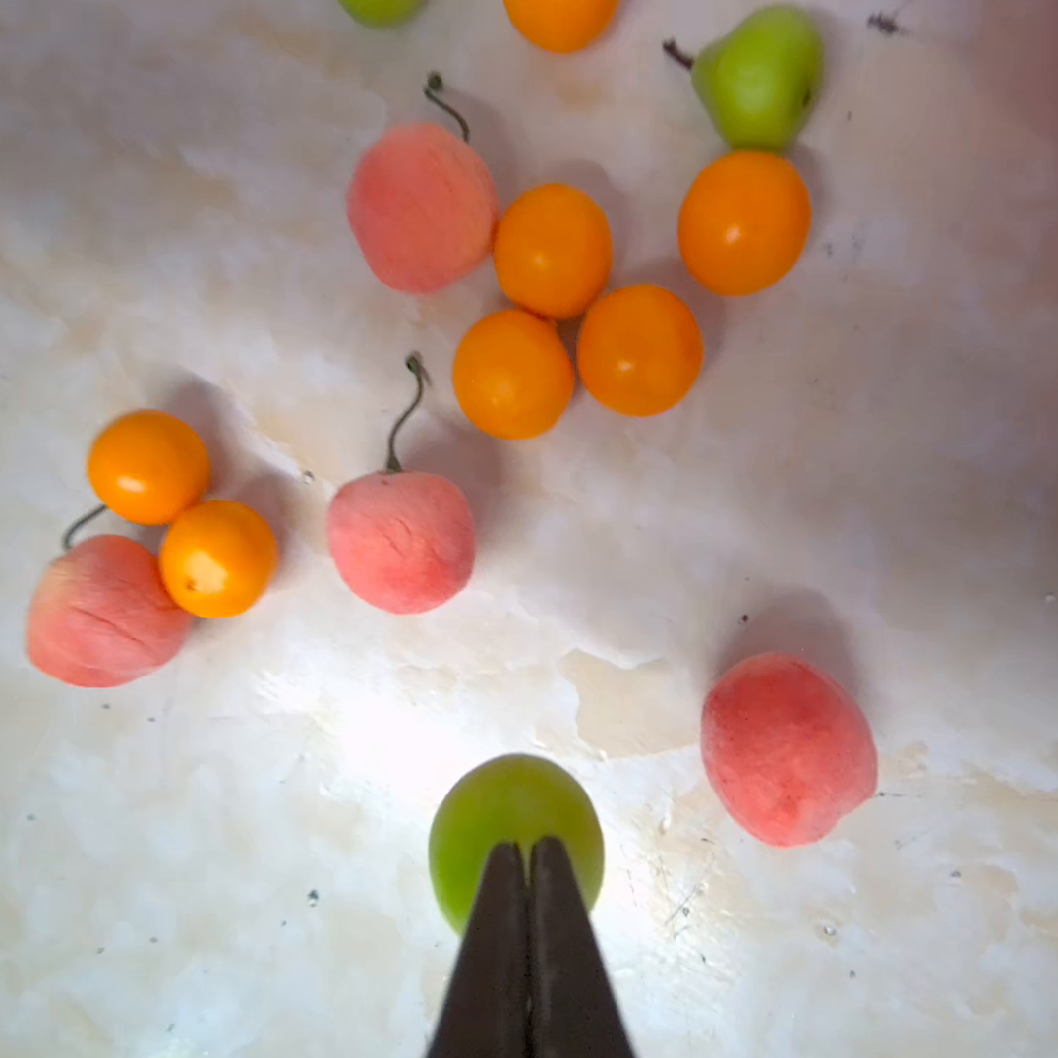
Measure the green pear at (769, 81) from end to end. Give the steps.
True size ≈ 2.8 cm
Edge pixels: (732, 30), (802, 125)
Size in the image = √((802 - 732)² + (125 - 30)²) = 118 px
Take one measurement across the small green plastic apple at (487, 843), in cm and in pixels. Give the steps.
True size ≈ 3.0 cm
Edge pixels: (428, 855), (597, 822)
Size in the image = √((597 - 428)² + (855 - 822)²) = 172 px
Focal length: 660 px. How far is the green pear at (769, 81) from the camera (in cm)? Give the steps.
Distance = focal length · true size / size in the image = 660 · 2.8 / 118 = 15.7 cm
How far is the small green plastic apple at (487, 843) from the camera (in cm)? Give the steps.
Distance = focal length · true size / size in the image = 660 · 3.0 / 172 = 11.5 cm
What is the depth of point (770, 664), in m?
0.170
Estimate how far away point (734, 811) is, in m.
0.161
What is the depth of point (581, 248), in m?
0.171
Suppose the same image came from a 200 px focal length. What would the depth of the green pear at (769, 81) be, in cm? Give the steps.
Distance = focal length · true size / size in the image = 200 · 2.8 / 118 = 4.7 cm
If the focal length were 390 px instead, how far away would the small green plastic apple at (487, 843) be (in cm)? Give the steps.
Distance = focal length · true size / size in the image = 390 · 3.0 / 172 = 6.8 cm
